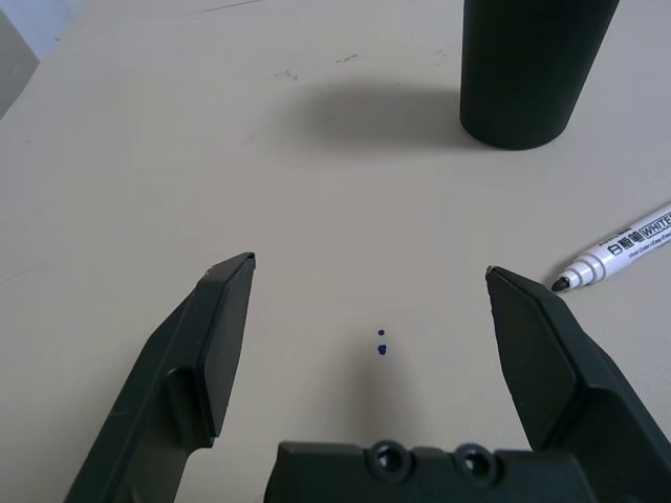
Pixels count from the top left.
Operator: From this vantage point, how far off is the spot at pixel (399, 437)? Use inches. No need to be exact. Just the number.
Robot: 6
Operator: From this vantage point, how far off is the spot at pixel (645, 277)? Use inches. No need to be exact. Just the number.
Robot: 7
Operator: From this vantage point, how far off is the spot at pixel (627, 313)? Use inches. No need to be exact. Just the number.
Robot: 7
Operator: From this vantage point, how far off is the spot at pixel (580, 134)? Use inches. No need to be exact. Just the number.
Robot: 10
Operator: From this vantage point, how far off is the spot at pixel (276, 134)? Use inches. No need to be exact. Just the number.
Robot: 12
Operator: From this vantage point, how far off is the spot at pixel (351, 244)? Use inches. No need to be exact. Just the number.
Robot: 9
